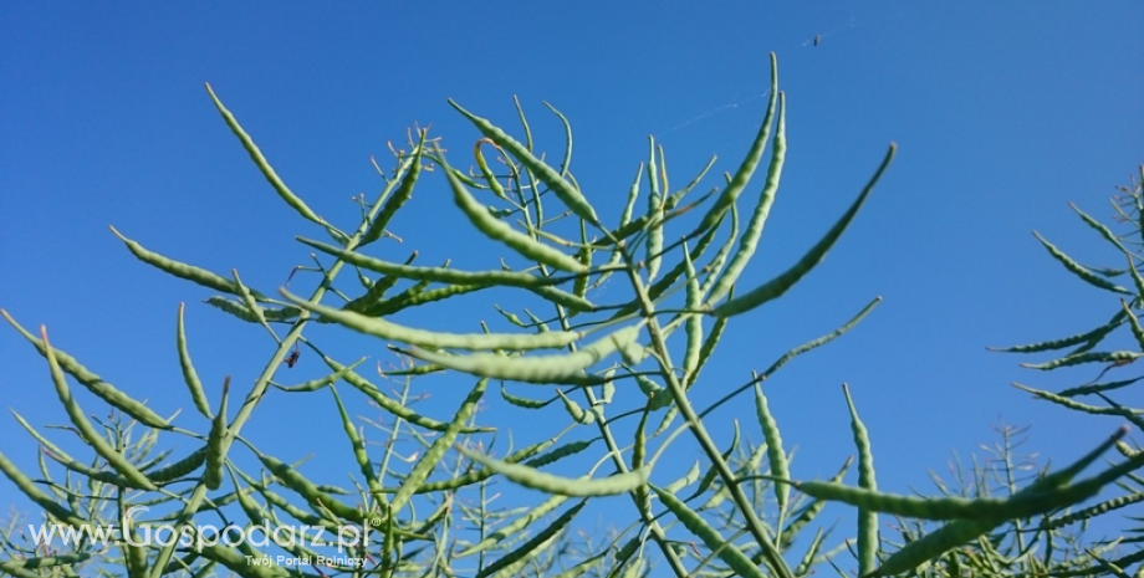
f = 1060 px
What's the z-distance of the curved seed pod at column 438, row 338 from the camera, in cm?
about 22.3 centimetres
